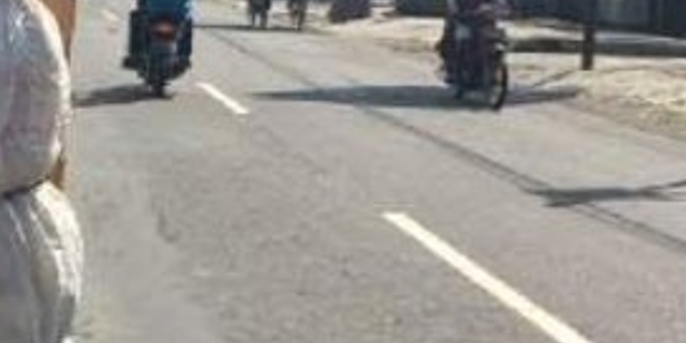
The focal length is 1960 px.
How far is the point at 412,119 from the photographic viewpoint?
64.9 feet

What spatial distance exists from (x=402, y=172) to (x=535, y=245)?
355 centimetres

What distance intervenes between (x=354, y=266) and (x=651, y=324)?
6.20 ft

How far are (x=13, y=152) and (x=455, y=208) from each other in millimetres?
8682

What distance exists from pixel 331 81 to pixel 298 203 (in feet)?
38.9

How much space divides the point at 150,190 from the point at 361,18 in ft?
117

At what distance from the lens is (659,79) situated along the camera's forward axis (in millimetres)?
28133

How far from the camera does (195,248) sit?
10.9 m

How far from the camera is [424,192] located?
45.0 ft

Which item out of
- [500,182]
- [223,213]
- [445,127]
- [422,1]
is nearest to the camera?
[223,213]

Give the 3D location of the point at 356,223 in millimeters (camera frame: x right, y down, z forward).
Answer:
(85, 319, 12092)

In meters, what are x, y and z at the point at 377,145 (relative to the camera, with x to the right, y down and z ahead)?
(0.29, -0.23, 16.93)

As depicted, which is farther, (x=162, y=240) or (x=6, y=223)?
(x=162, y=240)

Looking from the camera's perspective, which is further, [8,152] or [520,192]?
[520,192]

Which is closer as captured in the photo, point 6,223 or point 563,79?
point 6,223

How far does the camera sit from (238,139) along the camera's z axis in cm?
1661

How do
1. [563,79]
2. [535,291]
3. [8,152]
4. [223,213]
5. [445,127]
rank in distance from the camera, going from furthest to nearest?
1. [563,79]
2. [445,127]
3. [223,213]
4. [535,291]
5. [8,152]

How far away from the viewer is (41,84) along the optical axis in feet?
14.8

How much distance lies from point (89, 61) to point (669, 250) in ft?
49.9

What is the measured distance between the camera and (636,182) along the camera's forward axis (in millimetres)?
15525

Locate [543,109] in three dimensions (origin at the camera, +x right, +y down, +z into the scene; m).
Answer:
(2.31, -0.71, 22.81)

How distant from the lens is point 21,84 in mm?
4475

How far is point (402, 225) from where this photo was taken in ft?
39.6
